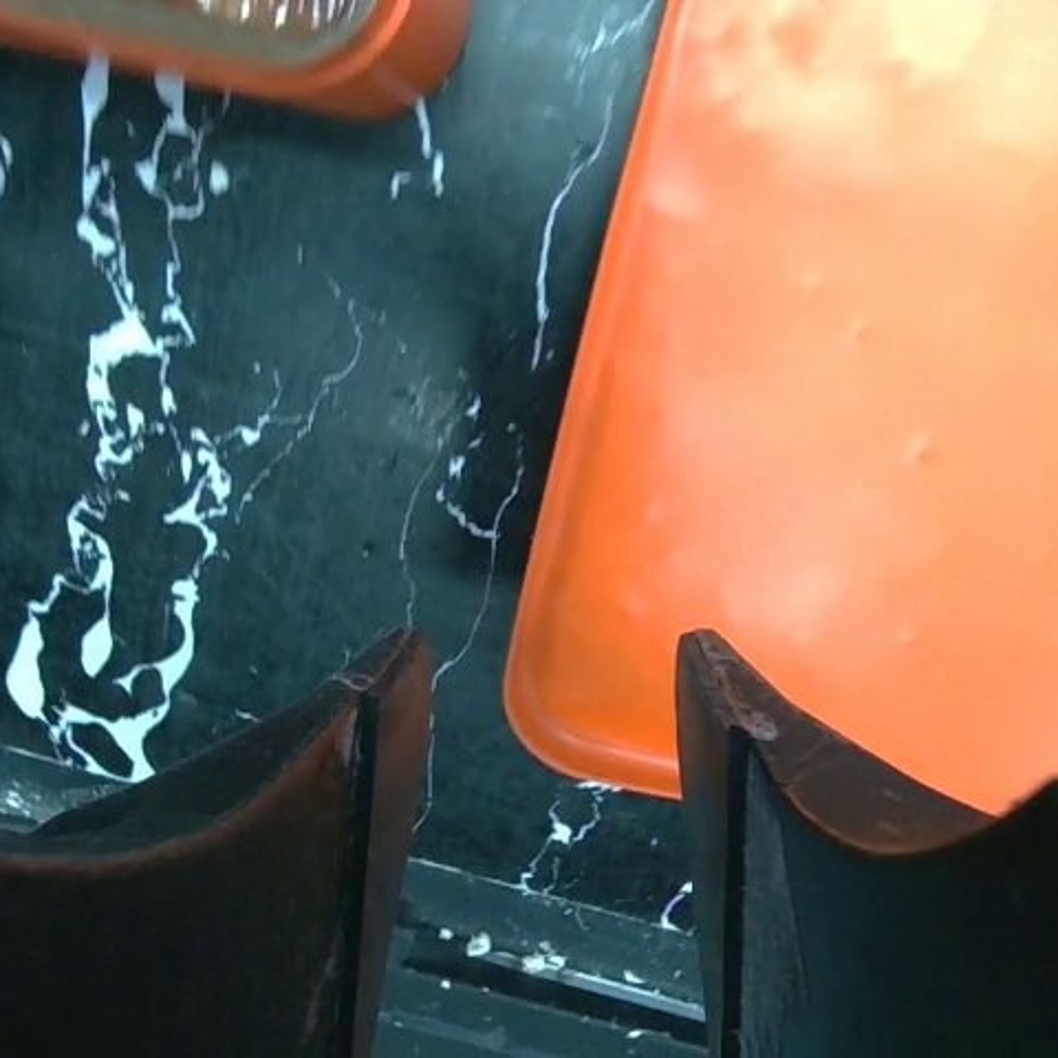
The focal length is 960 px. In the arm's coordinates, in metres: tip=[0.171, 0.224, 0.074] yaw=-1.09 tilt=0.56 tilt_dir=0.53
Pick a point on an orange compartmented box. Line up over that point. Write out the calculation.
Orange compartmented box: pixel (1054, 375)
Going straight down, the gripper lands at: (567, 531)
Error right in the picture ≈ 0.101 m
Error up in the picture ≈ 0.034 m
Picture right, in the arm's axes = (cos(yaw), sin(yaw)) = (cos(-1.09), sin(-1.09)) = (0.462, -0.887)
Picture up, in the arm's axes = (-sin(yaw), cos(yaw)) = (0.887, 0.462)
Move = error right × picture right + error up × picture up = 0.101 × (0.462, -0.887) + 0.034 × (0.887, 0.462) = (0.077, -0.074) m
New position = tip + move = (0.171, 0.224) + (0.077, -0.074) = (0.248, 0.150) m
Distance to move = √(0.077² + (-0.074)²) = 0.107 m
Lined up before moving (within 0.02 m)? 0.107 ≥ 0.02, so no
